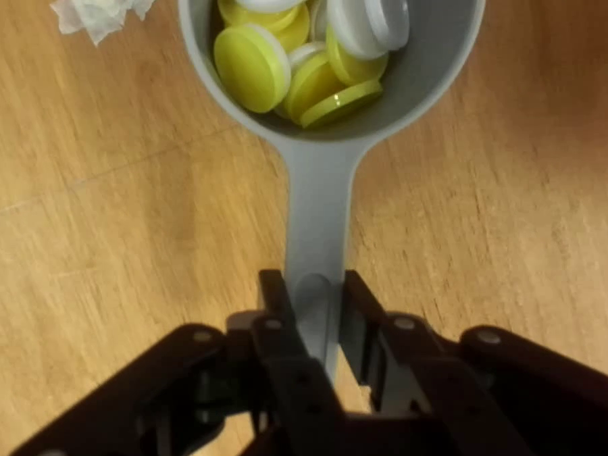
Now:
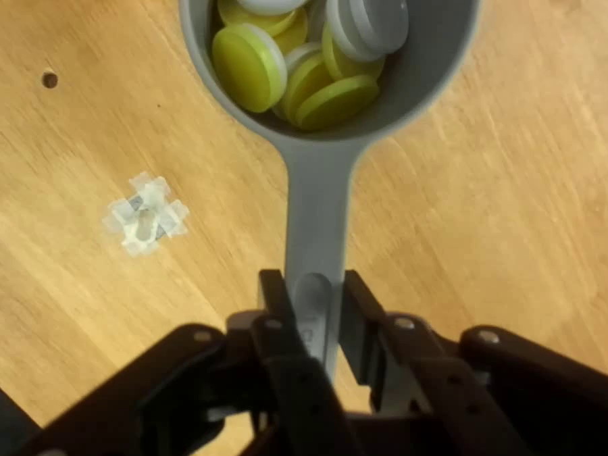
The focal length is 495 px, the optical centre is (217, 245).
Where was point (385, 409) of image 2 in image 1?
on the gripper
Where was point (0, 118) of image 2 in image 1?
[103, 367]
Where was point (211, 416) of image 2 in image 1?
on the gripper
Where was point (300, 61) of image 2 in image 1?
moved
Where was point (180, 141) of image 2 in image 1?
hidden
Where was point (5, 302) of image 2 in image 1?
out of view
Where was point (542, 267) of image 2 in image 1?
out of view
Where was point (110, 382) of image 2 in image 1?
on the gripper
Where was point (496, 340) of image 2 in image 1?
on the gripper
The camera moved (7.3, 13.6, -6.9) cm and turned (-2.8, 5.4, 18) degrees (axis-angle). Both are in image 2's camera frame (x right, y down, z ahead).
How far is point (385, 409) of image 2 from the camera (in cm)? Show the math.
In image 1: it moves with the camera, so can't triangulate
Estimated depth ≈ 12.3 cm
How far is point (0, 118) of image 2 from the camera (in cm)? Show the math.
In image 1: (103, 367)
Lens distortion: small
Corrected for the turn = (103, 367) rotated by (2.8, -5.4, -18) degrees = (96, 381)
Disparity in y = 381 - 118 = 263 px
Pixels from centre = 381 - 245 = 136 px
Depth = (focal length × move down - pixels from centre × move ahead) / disparity = (495 × 13.6 - 136 × (-6.9)) / 263 = (6732 - (-938.4)) / 263 = 7670.4 / 263 = 29.2 cm
